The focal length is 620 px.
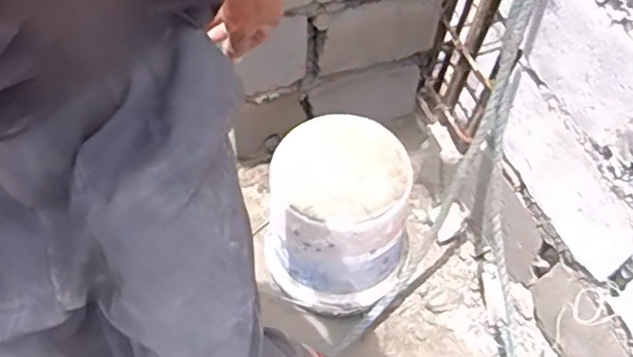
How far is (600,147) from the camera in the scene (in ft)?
3.43

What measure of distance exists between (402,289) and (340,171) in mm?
352

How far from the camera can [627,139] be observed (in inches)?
38.58

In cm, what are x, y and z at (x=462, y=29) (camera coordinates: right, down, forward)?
(33.1, -33.8, 141.8)

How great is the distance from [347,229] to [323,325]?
323 mm

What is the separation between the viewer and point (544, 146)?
1.18 meters

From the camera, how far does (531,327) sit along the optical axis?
1339mm

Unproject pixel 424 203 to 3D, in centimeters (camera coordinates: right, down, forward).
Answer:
(26.4, 6.2, 151.9)

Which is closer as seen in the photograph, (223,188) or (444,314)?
(223,188)

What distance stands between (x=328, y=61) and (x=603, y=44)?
560mm

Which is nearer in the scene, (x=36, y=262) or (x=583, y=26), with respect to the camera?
(x=36, y=262)

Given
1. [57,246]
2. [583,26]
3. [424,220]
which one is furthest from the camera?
[424,220]

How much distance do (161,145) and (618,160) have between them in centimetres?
82.3

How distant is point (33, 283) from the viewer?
55.4cm

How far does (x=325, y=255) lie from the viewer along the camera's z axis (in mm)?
1161

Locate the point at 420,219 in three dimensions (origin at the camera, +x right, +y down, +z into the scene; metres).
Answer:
(0.251, 0.100, 1.499)

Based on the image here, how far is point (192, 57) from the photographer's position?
0.46 metres

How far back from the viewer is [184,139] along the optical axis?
455 mm

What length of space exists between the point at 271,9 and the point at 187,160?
216 millimetres

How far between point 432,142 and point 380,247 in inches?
15.93

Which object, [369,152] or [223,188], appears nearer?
[223,188]

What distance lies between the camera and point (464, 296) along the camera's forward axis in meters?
1.40

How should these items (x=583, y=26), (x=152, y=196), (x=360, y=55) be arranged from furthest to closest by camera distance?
(x=360, y=55) → (x=583, y=26) → (x=152, y=196)
